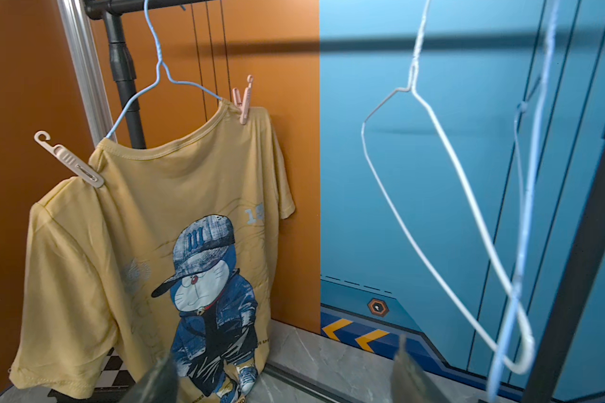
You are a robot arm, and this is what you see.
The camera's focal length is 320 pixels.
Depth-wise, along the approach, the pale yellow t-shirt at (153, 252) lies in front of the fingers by 30.0 centimetres.
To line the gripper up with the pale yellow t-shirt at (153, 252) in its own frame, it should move 18.8 centimetres to the left and 18.9 centimetres down.
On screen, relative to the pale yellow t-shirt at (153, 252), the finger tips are lower.
